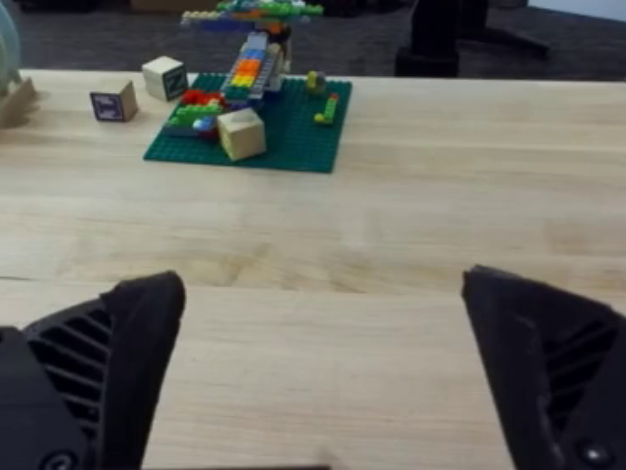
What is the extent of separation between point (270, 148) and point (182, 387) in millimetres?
245

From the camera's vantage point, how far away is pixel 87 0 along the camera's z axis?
10.366ft

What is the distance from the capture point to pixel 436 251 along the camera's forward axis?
0.428 meters

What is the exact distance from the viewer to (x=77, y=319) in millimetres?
155

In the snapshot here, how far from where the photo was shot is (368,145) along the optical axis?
0.535m

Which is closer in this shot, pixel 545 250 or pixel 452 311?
pixel 452 311

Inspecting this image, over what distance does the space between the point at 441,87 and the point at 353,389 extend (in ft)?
1.234

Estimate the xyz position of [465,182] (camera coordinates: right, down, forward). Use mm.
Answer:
(121, -42, 490)

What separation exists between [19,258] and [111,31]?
286.3 centimetres

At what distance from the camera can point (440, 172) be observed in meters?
0.501

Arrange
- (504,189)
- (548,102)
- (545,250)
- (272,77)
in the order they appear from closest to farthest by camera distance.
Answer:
1. (545,250)
2. (504,189)
3. (272,77)
4. (548,102)

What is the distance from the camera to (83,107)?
0.595 m

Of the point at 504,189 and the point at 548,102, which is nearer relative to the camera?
the point at 504,189

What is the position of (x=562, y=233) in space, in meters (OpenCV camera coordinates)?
(0.177, -0.001, 0.440)

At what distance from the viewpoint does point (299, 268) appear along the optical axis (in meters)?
0.416

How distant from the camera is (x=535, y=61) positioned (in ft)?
8.439

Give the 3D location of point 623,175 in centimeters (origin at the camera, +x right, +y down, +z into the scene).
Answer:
(24.9, -4.8, 49.5)

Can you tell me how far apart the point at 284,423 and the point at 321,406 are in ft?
0.073

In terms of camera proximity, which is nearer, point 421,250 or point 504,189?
point 421,250

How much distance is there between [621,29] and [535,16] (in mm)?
387

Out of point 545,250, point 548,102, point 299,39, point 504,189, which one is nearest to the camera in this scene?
point 545,250

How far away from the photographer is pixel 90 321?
6.12 inches

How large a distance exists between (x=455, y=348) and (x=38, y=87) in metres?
0.499
